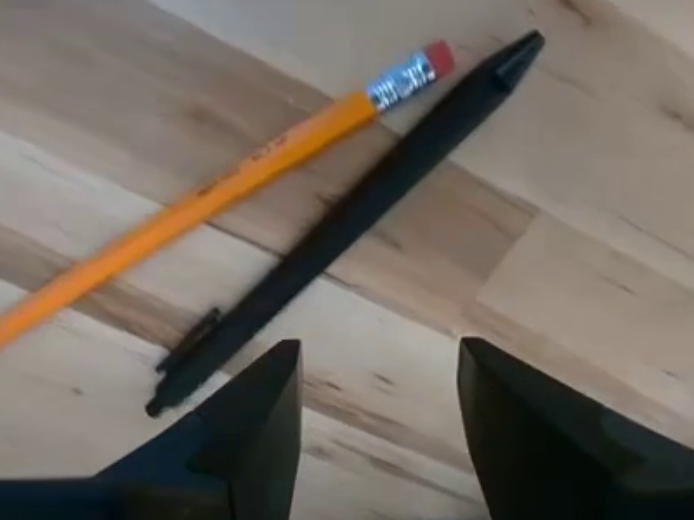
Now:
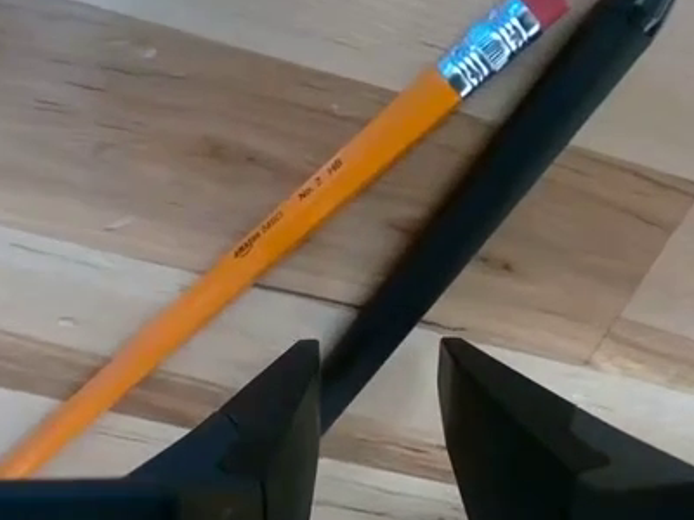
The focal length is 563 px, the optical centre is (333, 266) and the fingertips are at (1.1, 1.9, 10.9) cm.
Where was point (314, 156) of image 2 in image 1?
[268, 132]
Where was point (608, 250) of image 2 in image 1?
[468, 244]
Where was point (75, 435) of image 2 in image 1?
[34, 325]
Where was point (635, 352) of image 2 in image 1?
[484, 330]
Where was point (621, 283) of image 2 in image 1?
[477, 273]
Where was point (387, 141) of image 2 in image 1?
[322, 132]
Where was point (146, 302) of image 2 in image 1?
[117, 222]
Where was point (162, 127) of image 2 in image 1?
[161, 88]
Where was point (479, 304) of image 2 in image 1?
[373, 269]
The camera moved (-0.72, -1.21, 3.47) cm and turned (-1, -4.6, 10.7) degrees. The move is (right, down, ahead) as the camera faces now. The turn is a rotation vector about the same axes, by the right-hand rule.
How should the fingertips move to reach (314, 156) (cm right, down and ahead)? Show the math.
Same point in image 1: (268, 132)
Lens distortion: small
Without the rotation = (268, 132) rotated by (1, 4.6, -10.7) degrees = (289, 133)
Shift in x = 289 - 314 = -25 px
Pixels from centre = 289 - 333 = -44 px
Depth = (focal length × move right - pixels from centre × move ahead) / shift = (563 × (-0.72) - (-44) × 3.47) / (-25) = (-405.36 - (-152.68)) / (-25) = -252.68 / (-25) = 10.1 cm
Right of the camera = (x - centre x) × depth / focal length = (314 - 333) × 10.1 / 563 = -0.3 cm
Down from the camera = (y - centre y) × depth / focal length = (156 - 266) × 10.1 / 563 = -2.0 cm
Offset = (right, down, depth) - fingertips = (-0.3, -2.0, 10.1) - (1.1, 1.9, 10.9) = (-1.4, -3.9, -0.8) cm
Would closing now pinch that exact spot? no
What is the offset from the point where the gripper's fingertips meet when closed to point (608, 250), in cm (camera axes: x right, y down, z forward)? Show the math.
Same point in image 1: (468, 244)
Lens distortion: small
Without the rotation = (468, 244) rotated by (1, 4.6, -10.7) degrees = (509, 204)
Shift in x = 509 - 608 = -99 px
Pixels from centre = 509 - 333 = 176 px
Depth = (focal length × move right - pixels from centre × move ahead) / shift = (563 × (-0.72) - 176 × 3.47) / (-99) = (-405.36 - 610.72) / (-99) = -1016.08 / (-99) = 10.3 cm
Right of the camera = (x - centre x) × depth / focal length = (608 - 333) × 10.3 / 563 = 5.0 cm
Down from the camera = (y - centre y) × depth / focal length = (250 - 266) × 10.3 / 563 = -0.3 cm
Offset = (right, down, depth) - fingertips = (5.0, -0.3, 10.3) - (1.1, 1.9, 10.9) = (3.9, -2.2, -0.6) cm
Would closing now pinch that exact spot? no
